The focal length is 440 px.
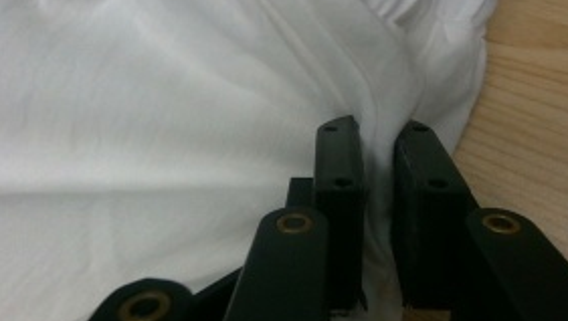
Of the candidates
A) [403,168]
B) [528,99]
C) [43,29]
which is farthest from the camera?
[43,29]

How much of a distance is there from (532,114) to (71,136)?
0.146m

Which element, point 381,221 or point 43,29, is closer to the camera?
point 381,221

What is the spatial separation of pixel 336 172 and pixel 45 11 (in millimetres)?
151

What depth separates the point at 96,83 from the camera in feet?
0.516

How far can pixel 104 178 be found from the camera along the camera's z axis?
0.145 metres

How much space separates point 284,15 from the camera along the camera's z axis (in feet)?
0.406

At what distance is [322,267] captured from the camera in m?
0.062

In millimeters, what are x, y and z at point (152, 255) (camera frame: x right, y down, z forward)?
(-36, 26, 127)

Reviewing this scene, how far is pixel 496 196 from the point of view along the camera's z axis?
0.122 m

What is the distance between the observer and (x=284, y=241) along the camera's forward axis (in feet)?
0.218

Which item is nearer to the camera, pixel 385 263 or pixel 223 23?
pixel 385 263

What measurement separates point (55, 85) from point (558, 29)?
0.168 m

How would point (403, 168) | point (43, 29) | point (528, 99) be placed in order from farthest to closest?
point (43, 29) → point (528, 99) → point (403, 168)

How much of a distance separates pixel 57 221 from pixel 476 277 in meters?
0.128

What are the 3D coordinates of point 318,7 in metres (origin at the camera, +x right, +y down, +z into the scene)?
(0.009, -0.042, 0.117)

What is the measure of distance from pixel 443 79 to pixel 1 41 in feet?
0.542

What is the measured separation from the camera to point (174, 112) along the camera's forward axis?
14.1cm

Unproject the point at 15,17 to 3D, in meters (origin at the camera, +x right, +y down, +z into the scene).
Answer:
(-0.103, -0.056, 0.177)

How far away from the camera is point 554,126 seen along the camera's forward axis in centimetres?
11.7

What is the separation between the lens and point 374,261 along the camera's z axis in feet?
0.287

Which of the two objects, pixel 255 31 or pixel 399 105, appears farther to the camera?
pixel 255 31

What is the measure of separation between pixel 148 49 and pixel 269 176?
0.069m
